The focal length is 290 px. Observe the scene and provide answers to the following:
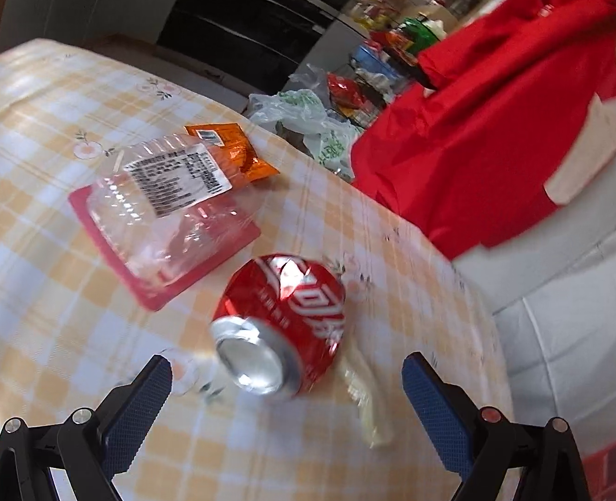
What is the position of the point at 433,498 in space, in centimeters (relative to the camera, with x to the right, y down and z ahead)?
(15.0, 26.9, 20.6)

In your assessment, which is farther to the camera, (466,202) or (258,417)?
(466,202)

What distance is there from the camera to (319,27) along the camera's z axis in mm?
1281

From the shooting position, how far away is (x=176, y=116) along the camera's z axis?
1.001 feet

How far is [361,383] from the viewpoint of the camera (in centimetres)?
24.2

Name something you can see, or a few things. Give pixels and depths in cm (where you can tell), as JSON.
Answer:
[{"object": "red apron", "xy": [497, 141], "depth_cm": 35.8}, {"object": "orange wrapper", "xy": [231, 150]}, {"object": "checked tablecloth", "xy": [8, 290]}, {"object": "crushed red can", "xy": [282, 323]}, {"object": "pale yellowish wrapper", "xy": [366, 402], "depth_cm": 23.2}, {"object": "pink card", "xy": [156, 294], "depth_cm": 17.7}]

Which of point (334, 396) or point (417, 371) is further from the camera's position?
point (334, 396)

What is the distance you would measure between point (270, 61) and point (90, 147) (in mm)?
1630

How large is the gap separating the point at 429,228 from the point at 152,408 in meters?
0.528

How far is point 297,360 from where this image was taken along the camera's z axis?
155mm

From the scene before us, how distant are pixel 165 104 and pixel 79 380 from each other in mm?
335

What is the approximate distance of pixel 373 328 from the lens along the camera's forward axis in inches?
11.67

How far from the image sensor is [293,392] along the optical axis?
15.9 cm

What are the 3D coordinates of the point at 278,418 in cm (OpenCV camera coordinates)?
(-2.0, 11.9, 17.9)

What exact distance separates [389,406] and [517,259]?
529 millimetres

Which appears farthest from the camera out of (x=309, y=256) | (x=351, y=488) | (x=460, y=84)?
(x=460, y=84)

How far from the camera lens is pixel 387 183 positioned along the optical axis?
52.3cm

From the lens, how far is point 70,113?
205 millimetres
